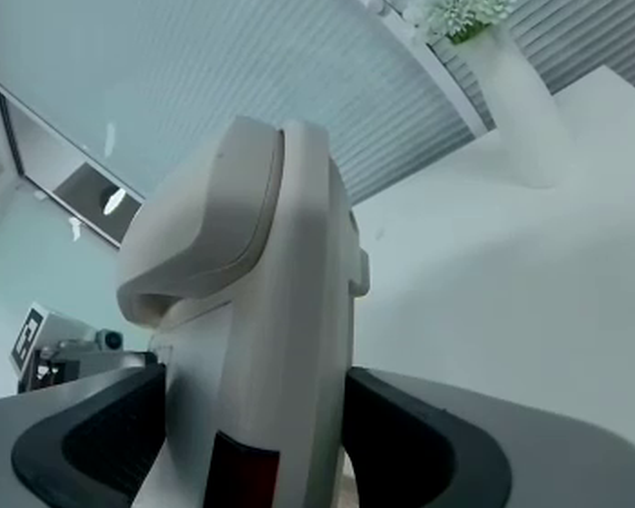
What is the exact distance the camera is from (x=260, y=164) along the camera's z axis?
0.088m

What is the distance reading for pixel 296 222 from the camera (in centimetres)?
8.4

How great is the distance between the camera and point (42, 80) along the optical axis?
0.537 metres

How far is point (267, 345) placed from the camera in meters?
0.075

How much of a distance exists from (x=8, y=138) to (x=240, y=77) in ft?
5.379

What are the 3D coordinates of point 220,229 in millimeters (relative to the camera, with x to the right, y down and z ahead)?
(-29, -7, 78)

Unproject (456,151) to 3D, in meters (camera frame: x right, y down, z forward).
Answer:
(0.276, -0.192, 0.507)

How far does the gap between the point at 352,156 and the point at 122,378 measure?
642mm

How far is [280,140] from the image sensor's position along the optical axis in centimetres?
9.5

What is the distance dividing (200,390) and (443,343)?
12.68 inches

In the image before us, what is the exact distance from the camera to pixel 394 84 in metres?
0.487

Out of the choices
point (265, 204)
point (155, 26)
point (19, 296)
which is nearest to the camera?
point (265, 204)

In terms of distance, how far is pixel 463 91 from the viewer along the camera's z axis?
0.465m

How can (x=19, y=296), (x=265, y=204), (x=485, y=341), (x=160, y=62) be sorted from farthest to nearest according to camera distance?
(x=19, y=296), (x=160, y=62), (x=485, y=341), (x=265, y=204)

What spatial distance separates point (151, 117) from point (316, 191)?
31.73 inches

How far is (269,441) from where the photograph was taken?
67 millimetres

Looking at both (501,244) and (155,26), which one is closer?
(501,244)

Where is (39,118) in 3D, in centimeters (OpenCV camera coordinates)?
(-109.7, -54.8, 66.4)

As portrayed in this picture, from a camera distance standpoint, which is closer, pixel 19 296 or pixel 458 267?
pixel 458 267

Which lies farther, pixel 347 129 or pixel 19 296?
pixel 19 296

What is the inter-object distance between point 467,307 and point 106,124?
105.5cm

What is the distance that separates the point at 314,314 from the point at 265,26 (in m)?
0.586

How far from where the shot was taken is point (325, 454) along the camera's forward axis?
8.3 centimetres
